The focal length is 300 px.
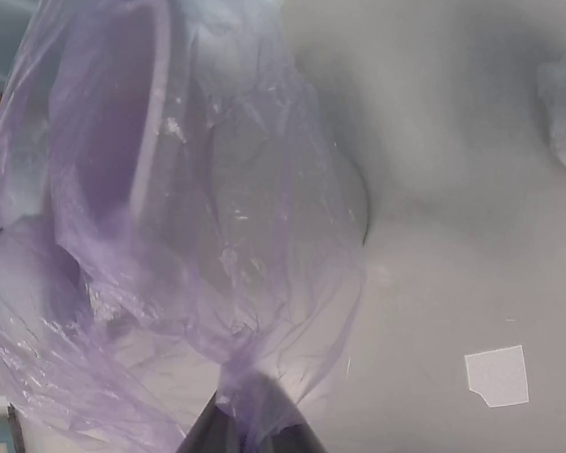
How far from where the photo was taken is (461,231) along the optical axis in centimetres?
23.4

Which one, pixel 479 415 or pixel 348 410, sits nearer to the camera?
pixel 479 415

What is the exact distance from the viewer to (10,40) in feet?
1.183

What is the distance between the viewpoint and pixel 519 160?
0.210 metres

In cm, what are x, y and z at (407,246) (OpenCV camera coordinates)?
(11.3, 1.8, 25.9)

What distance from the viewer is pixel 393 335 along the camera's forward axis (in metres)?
0.254

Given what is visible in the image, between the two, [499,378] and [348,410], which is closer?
[499,378]

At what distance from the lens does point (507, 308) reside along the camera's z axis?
0.203 metres

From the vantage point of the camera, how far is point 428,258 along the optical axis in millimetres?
247

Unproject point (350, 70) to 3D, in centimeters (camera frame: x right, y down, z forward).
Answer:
(7.9, -17.7, 31.6)

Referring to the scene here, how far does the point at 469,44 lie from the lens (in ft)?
0.783

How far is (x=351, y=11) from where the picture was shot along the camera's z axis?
323 mm

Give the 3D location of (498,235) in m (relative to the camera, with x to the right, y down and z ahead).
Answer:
(0.177, 0.006, 0.215)

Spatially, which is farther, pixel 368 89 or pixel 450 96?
pixel 368 89

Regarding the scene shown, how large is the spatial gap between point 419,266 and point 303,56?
0.293m

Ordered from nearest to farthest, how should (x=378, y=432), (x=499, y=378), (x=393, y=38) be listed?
(x=499, y=378) < (x=378, y=432) < (x=393, y=38)

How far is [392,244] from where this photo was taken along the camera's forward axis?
26.8cm

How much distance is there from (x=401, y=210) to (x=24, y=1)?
0.596 metres

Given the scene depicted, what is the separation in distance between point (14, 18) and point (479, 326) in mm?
814

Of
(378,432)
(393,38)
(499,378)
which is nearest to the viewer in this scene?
(499,378)

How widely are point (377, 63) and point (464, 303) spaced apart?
0.254 m

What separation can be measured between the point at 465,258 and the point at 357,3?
1.057 feet

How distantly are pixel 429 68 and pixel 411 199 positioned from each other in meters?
0.135
